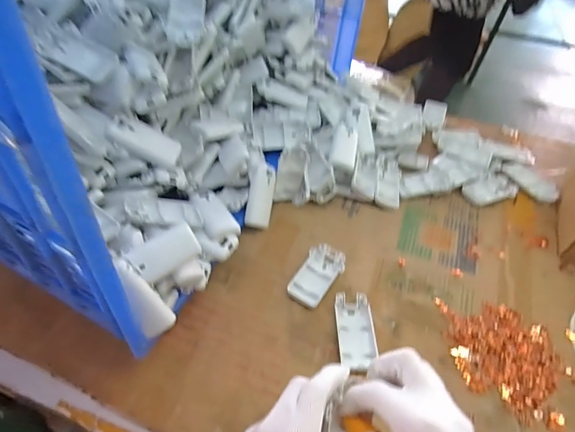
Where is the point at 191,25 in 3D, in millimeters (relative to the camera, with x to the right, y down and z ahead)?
(-128, -253, 488)

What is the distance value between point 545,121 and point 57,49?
2.199m

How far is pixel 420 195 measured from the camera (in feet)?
2.089

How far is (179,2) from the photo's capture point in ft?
1.620

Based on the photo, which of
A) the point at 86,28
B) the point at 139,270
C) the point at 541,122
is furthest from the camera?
the point at 541,122

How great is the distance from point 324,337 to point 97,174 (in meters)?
0.349

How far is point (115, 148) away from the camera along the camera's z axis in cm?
46.2

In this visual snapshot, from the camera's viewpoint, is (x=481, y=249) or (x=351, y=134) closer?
(x=481, y=249)

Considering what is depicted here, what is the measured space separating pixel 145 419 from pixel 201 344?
0.315 feet

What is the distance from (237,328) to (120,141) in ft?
0.915

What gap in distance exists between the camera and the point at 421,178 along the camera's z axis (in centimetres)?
65.0

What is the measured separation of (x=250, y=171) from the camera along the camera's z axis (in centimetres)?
54.8

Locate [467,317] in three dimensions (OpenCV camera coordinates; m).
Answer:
(0.232, 0.131, 0.497)

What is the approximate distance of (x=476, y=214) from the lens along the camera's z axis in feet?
2.032

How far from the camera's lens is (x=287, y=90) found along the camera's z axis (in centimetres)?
67.2

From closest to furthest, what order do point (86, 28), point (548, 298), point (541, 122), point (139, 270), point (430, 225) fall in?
point (139, 270), point (86, 28), point (548, 298), point (430, 225), point (541, 122)

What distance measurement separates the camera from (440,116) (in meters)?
0.794

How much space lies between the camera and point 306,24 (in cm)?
65.1

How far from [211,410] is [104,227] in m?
0.231

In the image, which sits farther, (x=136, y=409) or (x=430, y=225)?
(x=430, y=225)

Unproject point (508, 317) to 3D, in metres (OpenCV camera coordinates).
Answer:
(0.284, 0.131, 0.499)

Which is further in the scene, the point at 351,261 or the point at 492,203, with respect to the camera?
the point at 492,203

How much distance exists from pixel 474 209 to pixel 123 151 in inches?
21.33
